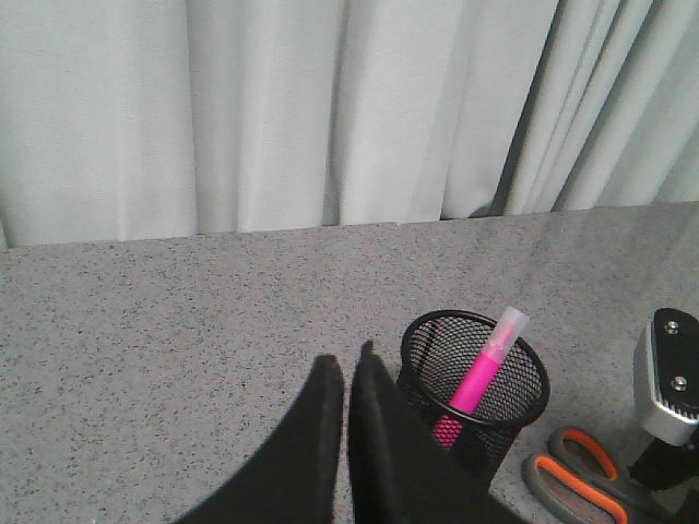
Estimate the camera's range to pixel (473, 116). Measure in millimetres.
Approx. 609 millimetres.

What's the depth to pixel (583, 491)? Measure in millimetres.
Approx. 368 millimetres.

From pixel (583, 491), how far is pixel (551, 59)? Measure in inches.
Approx. 17.2 inches.

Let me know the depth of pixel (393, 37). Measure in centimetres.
Approx. 48.4 centimetres.

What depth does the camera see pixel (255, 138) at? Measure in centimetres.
Approx. 48.9 centimetres.

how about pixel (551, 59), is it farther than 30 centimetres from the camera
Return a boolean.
True

